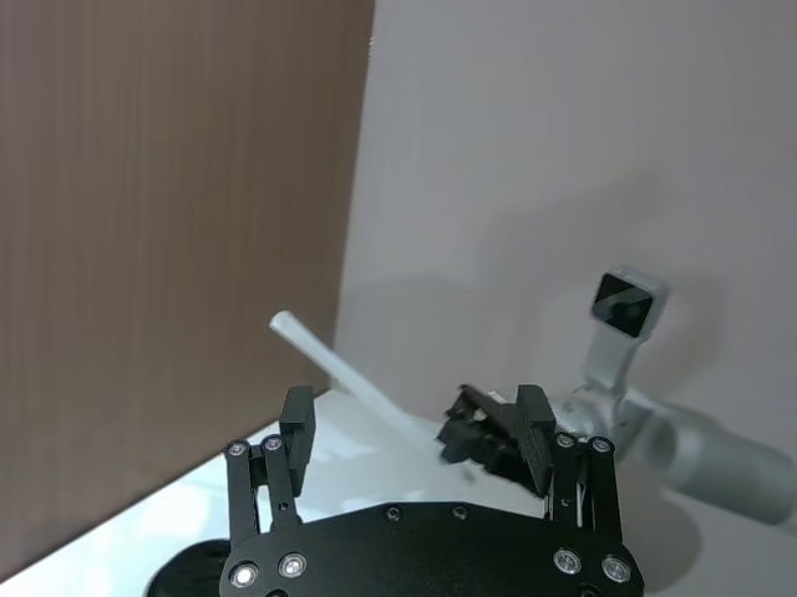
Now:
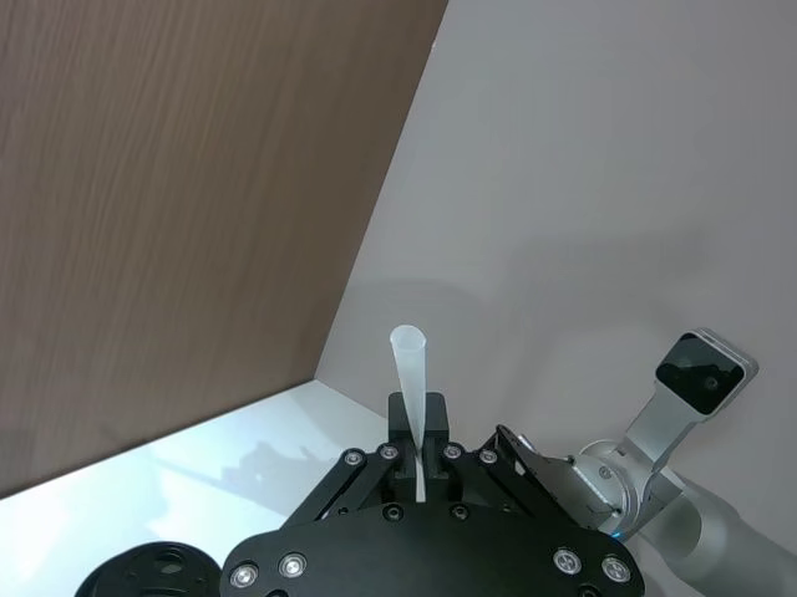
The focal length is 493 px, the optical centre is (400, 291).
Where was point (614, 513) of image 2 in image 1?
[582, 438]
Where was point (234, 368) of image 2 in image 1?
[250, 393]
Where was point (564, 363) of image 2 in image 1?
[548, 324]
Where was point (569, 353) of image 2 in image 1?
[550, 314]
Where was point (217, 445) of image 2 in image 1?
hidden
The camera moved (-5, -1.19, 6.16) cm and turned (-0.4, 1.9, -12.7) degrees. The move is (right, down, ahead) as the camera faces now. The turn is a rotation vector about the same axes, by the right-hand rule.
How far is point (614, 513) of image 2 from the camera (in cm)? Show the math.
Same point in image 1: (582, 438)
Lens distortion: small
Without the rotation = (582, 438) rotated by (0.4, -1.9, 12.7) degrees = (528, 467)
Parallax in x = 528 - 614 = -86 px
Pixels from centre = 528 - 400 = 128 px
Depth = (focal length × move right - pixels from centre × move ahead) / parallax = (493 × (-5) - 128 × 6.16) / (-86) = (-2465 - 788.48) / (-86) = -3253.48 / (-86) = 37.8 cm
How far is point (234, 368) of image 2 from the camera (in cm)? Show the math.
Same point in image 1: (250, 393)
Lens distortion: small
Without the rotation = (250, 393) rotated by (0.4, -1.9, 12.7) degrees = (214, 353)
Parallax in x = 214 - 234 = -20 px
Pixels from centre = 214 - 400 = -186 px
Depth = (focal length × move right - pixels from centre × move ahead) / parallax = (493 × (-5) - (-186) × 6.16) / (-20) = (-2465 - (-1145.76)) / (-20) = -1319.24 / (-20) = 66.0 cm
